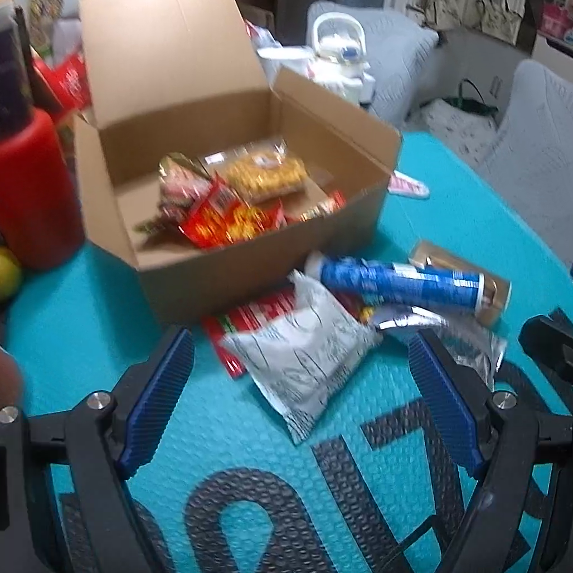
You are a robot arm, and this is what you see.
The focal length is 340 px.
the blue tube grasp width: 0.030 metres.
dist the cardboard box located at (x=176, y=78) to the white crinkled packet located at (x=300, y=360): 0.349 metres.
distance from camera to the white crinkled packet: 0.208 metres.
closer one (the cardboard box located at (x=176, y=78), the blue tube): The blue tube.
